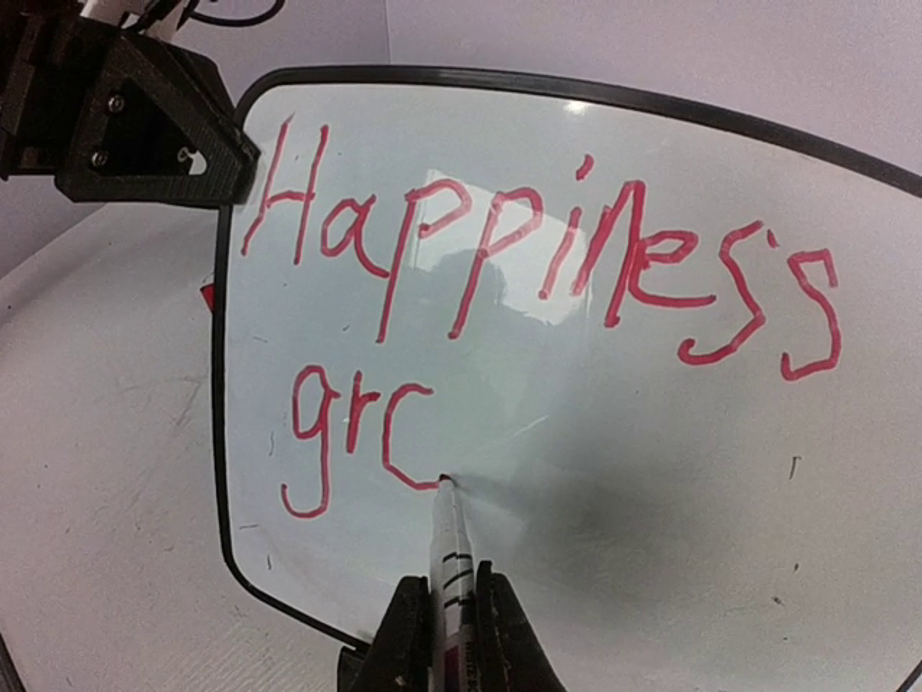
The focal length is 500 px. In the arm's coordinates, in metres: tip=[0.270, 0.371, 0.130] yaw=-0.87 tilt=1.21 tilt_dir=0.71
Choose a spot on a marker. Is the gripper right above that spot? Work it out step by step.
Marker: pixel (451, 548)
Going straight down, the gripper lands at: (463, 665)
Offset right in the image: about -0.002 m
Offset up in the image: about 0.011 m
Image right, in the arm's axes = (cos(yaw), sin(yaw)) = (cos(-0.87), sin(-0.87)) = (0.645, -0.764)
Image up, in the arm's axes = (-sin(yaw), cos(yaw)) = (0.764, 0.645)
Move = offset right * image right + offset up * image up = -0.002 * (0.645, -0.764) + 0.011 * (0.764, 0.645) = (0.007, 0.009) m
New position = tip + move = (0.270, 0.371) + (0.007, 0.009) = (0.277, 0.380) m
Distance to move = sqrt(0.007^2 + 0.009^2) = 0.011 m
Lined up (within 0.02 m)? 0.011 < 0.02, so yes
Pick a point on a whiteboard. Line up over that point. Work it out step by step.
Whiteboard: pixel (620, 476)
Going straight down, the gripper lands at: (463, 665)
Offset right in the image: about 0.043 m
Offset up in the image: about 0.034 m
Image right, in the arm's axes = (cos(yaw), sin(yaw)) = (cos(-0.87), sin(-0.87)) = (0.645, -0.764)
Image up, in the arm's axes = (-sin(yaw), cos(yaw)) = (0.764, 0.645)
Move = offset right * image right + offset up * image up = 0.043 * (0.645, -0.764) + 0.034 * (0.764, 0.645) = (0.054, -0.011) m
New position = tip + move = (0.270, 0.371) + (0.054, -0.011) = (0.324, 0.360) m
Distance to move = sqrt(0.054^2 + (-0.011)^2) = 0.055 m
Lined up already (within 0.02 m)? 0.055 >= 0.02, so no
